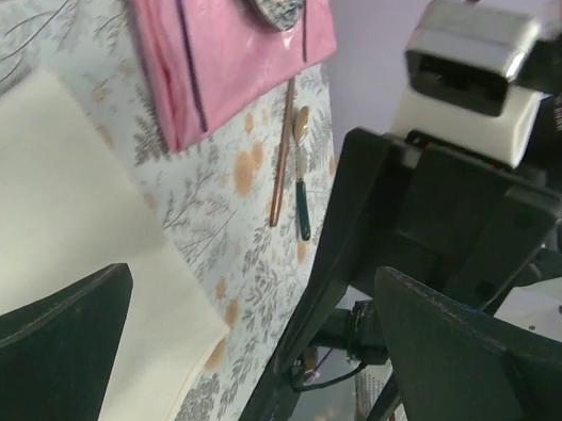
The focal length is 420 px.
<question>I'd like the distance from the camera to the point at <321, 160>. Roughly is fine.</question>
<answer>0.71 m</answer>
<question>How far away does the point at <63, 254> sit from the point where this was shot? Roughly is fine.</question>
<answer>0.22 m</answer>
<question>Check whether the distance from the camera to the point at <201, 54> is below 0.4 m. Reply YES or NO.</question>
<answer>YES</answer>
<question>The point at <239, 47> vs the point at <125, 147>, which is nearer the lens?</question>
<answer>the point at <125, 147></answer>
